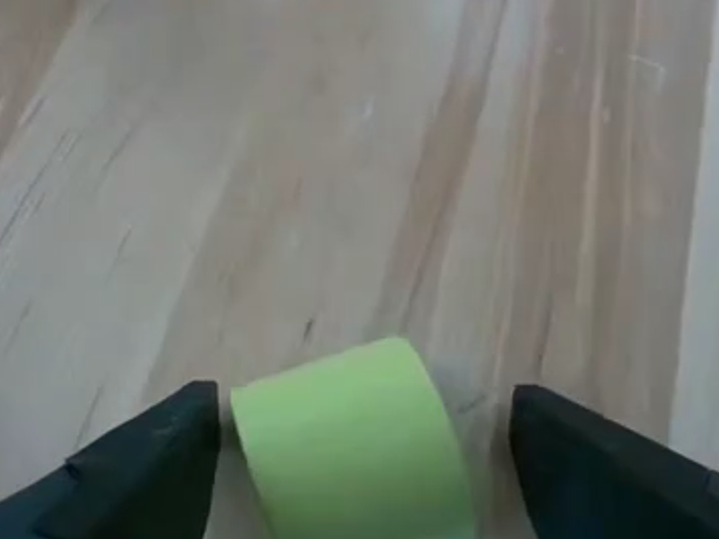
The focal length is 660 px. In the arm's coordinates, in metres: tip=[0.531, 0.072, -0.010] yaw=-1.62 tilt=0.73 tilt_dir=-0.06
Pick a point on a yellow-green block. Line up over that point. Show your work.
Yellow-green block: pixel (351, 465)
Going straight down, the gripper lands at: (376, 418)
Offset right in the image ~ -0.006 m
Offset up in the image ~ -0.010 m
Image right, in the arm's axes = (cos(yaw), sin(yaw)) = (cos(-1.62), sin(-1.62)) = (-0.049, -0.999)
Image up, in the arm's axes = (-sin(yaw), cos(yaw)) = (0.999, -0.049)
Move = offset right * image right + offset up * image up = -0.006 * (-0.049, -0.999) + (-0.010) * (0.999, -0.049) = (-0.010, 0.006) m
Goal = tip + move = (0.531, 0.072) + (-0.010, 0.006) = (0.521, 0.078) m
Distance to move = sqrt((-0.010)**2 + 0.006**2) = 0.012 m
Lined up already (within 0.02 m)? 0.012 < 0.02, so yes
